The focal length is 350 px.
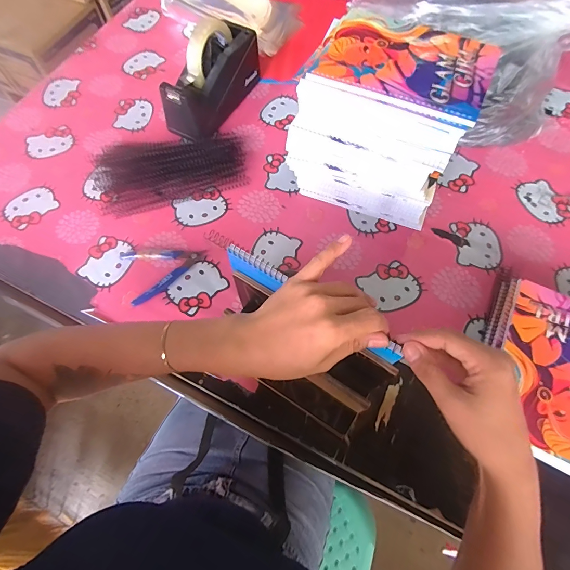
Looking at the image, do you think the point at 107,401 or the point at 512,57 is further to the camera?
the point at 107,401

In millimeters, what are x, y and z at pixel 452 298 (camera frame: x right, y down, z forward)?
(237, 19, 494)

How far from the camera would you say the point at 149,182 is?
0.566 metres

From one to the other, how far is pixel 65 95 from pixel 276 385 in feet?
2.283

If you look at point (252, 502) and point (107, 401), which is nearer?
point (252, 502)

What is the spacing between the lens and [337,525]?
2.031 ft

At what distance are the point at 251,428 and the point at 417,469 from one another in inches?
8.09

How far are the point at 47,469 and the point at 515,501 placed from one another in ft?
4.883

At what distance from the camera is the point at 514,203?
561 millimetres

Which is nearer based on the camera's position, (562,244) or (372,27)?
(372,27)

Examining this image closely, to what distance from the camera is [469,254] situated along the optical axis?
52.1 centimetres

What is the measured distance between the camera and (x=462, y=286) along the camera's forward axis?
0.502 metres

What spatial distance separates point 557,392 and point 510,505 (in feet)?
0.649

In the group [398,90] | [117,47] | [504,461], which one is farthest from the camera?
[117,47]

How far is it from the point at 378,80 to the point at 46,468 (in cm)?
154.7

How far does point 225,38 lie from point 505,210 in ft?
1.807

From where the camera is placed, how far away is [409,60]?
42.2 cm

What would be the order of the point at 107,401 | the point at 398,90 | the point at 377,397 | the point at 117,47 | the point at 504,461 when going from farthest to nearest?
the point at 107,401
the point at 117,47
the point at 377,397
the point at 398,90
the point at 504,461

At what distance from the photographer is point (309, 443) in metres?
0.419

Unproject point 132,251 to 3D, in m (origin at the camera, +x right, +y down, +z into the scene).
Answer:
(-0.233, -0.051, 0.531)

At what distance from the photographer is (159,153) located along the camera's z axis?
0.578 meters

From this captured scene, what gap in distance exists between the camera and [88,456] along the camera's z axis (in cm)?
124.5

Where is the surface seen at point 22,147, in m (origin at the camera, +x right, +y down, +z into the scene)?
(-0.474, -0.248, 0.625)
